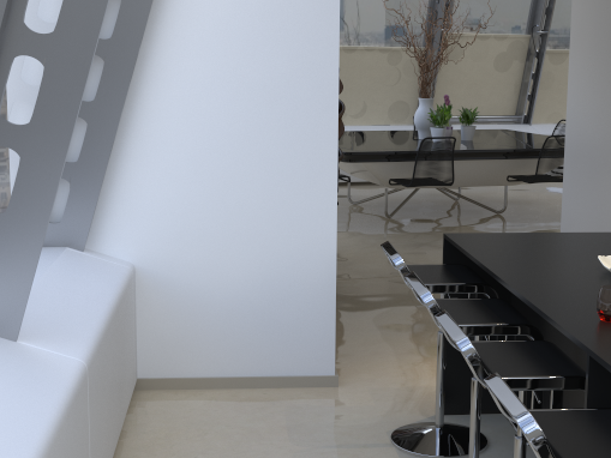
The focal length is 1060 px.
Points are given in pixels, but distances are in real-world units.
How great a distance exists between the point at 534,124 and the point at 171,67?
10.1 meters

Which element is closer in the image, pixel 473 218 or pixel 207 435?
pixel 207 435

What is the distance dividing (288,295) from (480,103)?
947 centimetres

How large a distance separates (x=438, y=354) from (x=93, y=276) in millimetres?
1536

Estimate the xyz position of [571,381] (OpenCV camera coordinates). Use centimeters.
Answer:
(77, 44, 304)

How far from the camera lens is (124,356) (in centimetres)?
467

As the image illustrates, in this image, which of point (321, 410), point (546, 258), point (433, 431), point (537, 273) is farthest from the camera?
point (321, 410)

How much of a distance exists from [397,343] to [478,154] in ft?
14.5

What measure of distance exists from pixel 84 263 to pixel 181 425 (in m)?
0.85

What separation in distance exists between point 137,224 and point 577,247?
81.8 inches

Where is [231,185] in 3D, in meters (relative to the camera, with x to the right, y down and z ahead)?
(-0.36, -0.21, 5.14)

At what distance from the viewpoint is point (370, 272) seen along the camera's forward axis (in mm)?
8103

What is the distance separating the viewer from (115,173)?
16.7 feet

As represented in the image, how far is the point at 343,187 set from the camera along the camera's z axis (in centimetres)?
1320

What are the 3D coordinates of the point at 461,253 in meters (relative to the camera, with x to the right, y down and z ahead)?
(0.71, 0.11, 4.79)

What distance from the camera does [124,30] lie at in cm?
490

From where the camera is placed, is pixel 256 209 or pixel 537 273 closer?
pixel 537 273

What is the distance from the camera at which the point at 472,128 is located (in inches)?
438

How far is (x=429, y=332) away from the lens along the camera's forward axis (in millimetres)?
6371

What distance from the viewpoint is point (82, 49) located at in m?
3.37

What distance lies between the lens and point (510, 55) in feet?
45.9

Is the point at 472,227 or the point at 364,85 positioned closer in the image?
the point at 472,227

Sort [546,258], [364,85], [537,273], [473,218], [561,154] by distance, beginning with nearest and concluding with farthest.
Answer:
[537,273] → [546,258] → [561,154] → [473,218] → [364,85]
